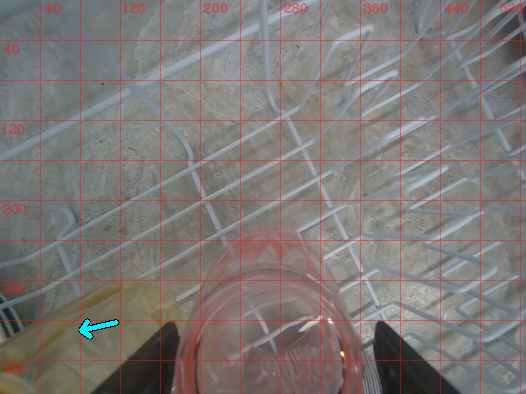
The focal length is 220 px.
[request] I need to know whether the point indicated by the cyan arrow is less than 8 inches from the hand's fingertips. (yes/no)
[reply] yes
